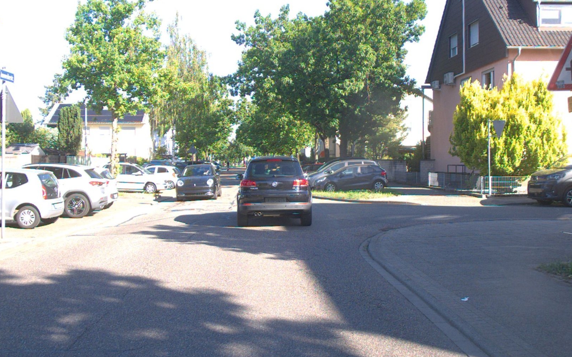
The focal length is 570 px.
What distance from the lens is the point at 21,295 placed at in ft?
22.5

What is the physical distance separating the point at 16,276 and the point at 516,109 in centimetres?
2034

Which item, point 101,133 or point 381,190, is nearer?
point 381,190

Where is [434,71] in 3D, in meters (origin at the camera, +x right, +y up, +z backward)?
(10.00, 6.89, -38.57)

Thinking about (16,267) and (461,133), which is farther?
(461,133)

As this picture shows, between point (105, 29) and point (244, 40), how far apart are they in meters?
13.3

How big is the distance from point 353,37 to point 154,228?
21715mm

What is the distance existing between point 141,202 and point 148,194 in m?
3.34

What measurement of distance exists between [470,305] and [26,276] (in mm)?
5990

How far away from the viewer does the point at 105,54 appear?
24.9 meters

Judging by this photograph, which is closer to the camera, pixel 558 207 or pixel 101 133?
pixel 558 207

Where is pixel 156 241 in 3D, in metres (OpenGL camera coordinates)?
(-2.57, -1.19, -11.39)

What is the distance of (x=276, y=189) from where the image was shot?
1304cm

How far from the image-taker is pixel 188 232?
12.9 metres

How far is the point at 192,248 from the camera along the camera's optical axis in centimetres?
1047

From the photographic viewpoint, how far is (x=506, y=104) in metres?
23.2

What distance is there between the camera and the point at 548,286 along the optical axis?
6860 millimetres

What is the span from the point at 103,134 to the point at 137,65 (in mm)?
48757

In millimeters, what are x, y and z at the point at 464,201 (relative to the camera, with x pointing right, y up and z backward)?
(6934, -854, -22345)

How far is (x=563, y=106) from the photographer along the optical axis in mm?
28475

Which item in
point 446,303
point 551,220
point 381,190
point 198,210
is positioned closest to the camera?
point 446,303

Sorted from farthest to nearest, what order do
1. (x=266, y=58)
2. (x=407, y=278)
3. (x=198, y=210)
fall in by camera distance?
(x=266, y=58), (x=198, y=210), (x=407, y=278)

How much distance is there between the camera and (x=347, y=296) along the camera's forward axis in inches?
267
